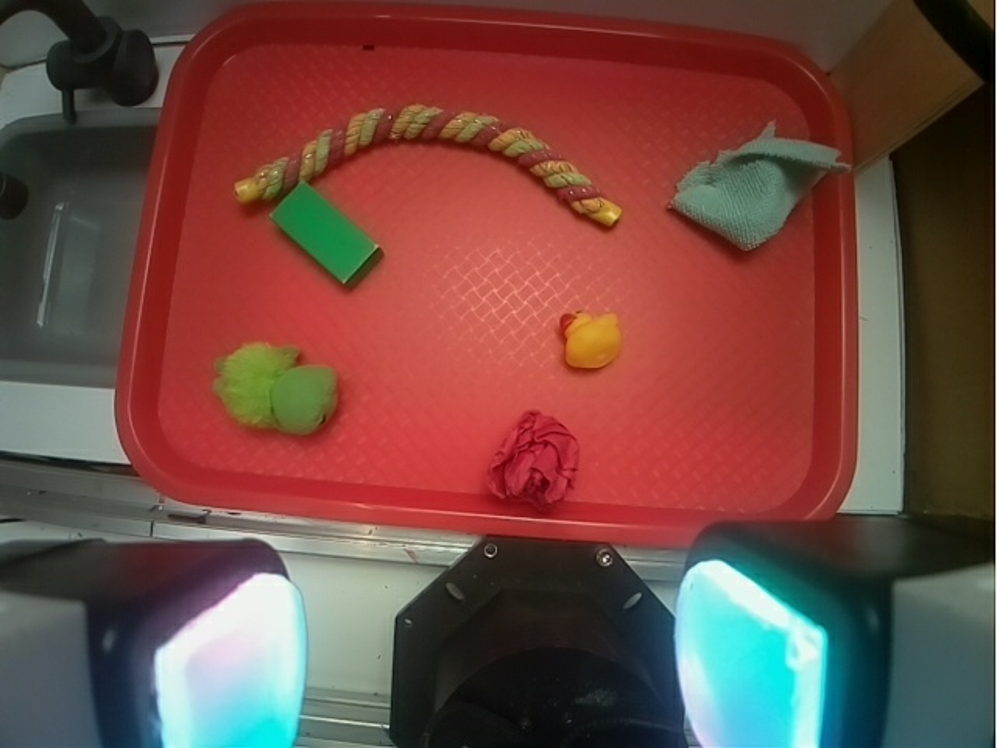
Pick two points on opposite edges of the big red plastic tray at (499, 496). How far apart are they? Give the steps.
True size ~ 41.2 cm
Opposite edges: (141, 245), (854, 299)
Size in pixels = sqrt((854 - 141)**2 + (299 - 245)**2) = 715 px
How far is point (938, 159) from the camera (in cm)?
26.9
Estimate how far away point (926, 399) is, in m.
0.279
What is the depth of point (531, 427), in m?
0.264
